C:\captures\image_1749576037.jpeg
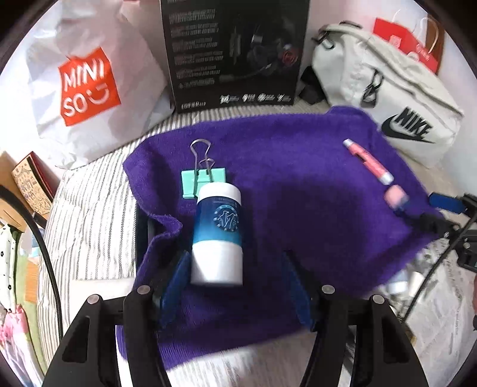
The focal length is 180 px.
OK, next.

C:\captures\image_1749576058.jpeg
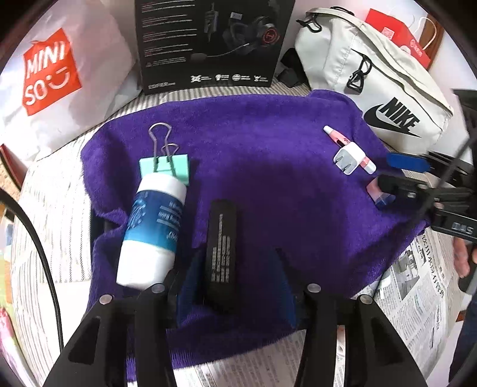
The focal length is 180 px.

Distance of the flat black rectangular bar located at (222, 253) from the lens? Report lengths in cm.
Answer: 11.9 cm
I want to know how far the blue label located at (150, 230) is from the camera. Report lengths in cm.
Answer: 9.6 cm
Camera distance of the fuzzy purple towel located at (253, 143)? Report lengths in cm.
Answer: 18.3 cm
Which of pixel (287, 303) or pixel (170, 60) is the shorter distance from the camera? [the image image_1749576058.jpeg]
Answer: Pixel (287, 303)
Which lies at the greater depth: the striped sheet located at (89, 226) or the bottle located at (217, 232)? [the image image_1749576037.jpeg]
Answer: The striped sheet
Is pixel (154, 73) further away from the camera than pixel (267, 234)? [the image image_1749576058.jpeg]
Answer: Yes
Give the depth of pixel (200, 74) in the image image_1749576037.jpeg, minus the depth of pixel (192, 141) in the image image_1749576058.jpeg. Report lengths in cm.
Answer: 4.4 cm
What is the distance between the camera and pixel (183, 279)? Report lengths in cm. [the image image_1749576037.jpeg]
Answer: 9.8 cm
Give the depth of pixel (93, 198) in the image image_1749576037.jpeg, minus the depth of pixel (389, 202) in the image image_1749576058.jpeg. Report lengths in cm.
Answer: 2.9 cm
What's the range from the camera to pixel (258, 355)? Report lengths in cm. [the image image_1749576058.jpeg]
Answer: 10.1 cm
